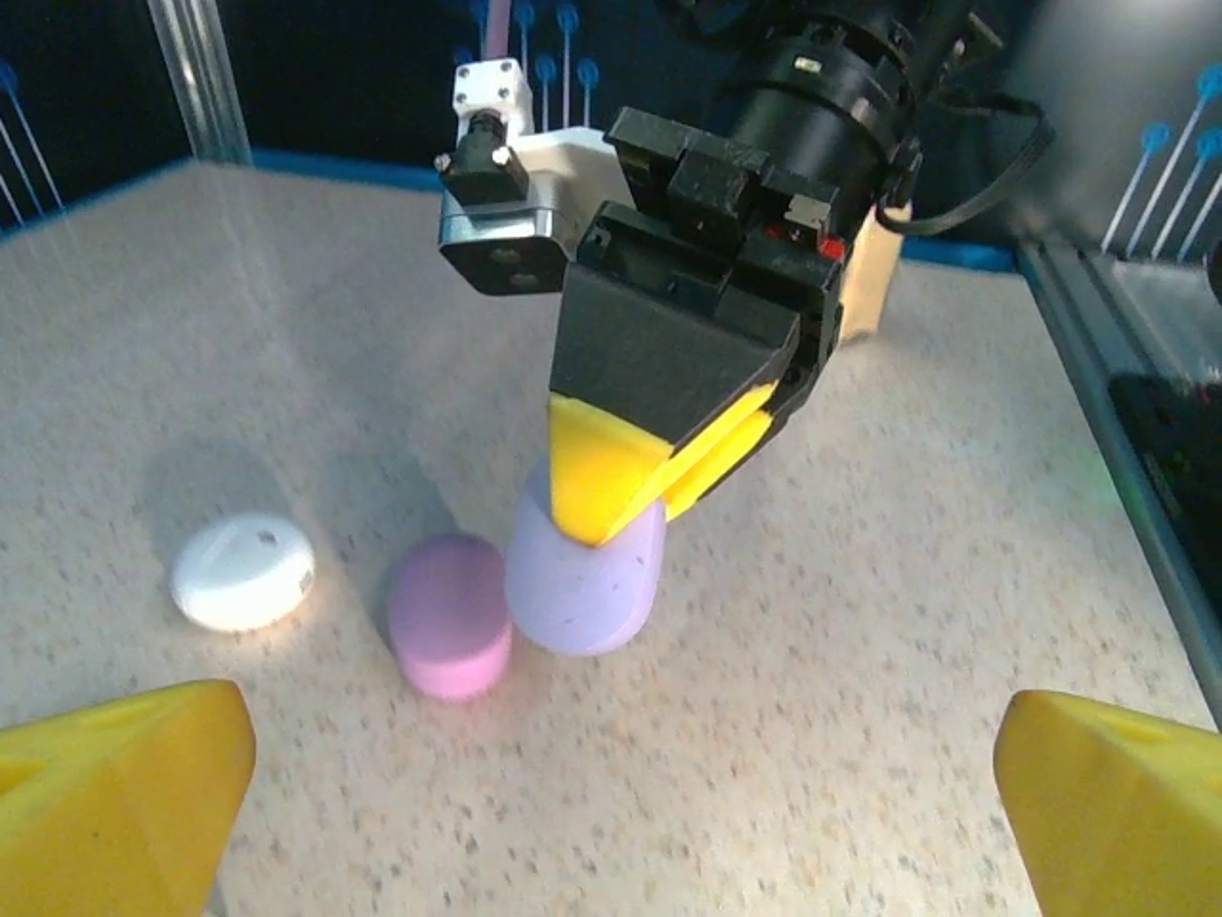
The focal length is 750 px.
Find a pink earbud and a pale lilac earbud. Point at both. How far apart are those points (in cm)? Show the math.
Pink earbud: at (449, 616), depth ≈ 24.2 cm
Pale lilac earbud: at (583, 574), depth ≈ 19.6 cm
Difference across the image ≈ 5.0 cm
Depth difference = 24.2 - 19.6 = 4.6 cm
Straight-line distance = √(difference across the image² + depth difference²) = √(5.0² + 4.6²) = 6.8 cm
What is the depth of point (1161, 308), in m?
0.505
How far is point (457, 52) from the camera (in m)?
0.622
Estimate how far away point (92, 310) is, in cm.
44.2
